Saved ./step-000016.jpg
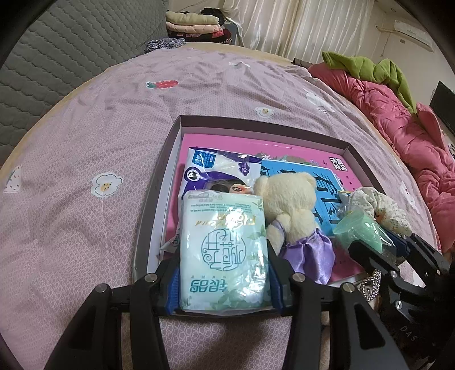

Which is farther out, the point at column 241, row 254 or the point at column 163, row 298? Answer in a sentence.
The more distant is the point at column 241, row 254.

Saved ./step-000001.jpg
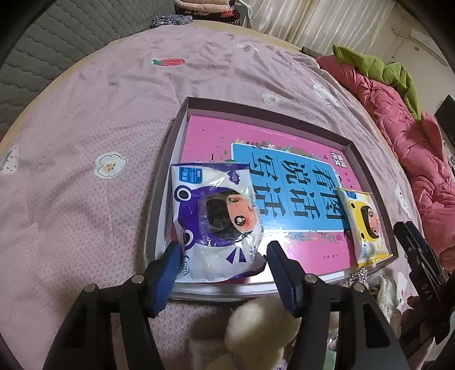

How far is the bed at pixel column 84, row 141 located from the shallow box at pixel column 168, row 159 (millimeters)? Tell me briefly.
Estimated: 121 millimeters.

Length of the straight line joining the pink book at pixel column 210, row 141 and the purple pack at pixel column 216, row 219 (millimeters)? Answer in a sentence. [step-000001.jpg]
I get 114 millimeters.

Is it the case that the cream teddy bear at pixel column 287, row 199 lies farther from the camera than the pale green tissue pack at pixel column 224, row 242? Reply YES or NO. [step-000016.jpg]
YES

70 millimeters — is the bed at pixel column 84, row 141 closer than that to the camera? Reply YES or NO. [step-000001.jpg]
NO

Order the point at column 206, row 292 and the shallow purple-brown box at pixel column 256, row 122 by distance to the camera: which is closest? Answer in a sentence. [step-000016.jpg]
Pretty sure it's the point at column 206, row 292.

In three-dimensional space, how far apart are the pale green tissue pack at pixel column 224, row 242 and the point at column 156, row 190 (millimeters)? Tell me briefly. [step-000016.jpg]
Straight line: 84 millimeters.

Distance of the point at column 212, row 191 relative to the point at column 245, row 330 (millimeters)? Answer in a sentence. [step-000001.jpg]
It comes to 110 millimeters.

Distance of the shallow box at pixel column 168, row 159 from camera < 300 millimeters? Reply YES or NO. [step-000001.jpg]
YES

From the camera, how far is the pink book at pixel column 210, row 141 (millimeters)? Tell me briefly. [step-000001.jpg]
205 millimeters or so.

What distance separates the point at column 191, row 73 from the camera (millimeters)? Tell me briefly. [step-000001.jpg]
About 276 millimeters.

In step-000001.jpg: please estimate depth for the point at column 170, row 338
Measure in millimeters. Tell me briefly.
Maybe 96 millimeters.

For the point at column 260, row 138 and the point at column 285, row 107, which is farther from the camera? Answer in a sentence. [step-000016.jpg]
The point at column 285, row 107 is the more distant one.

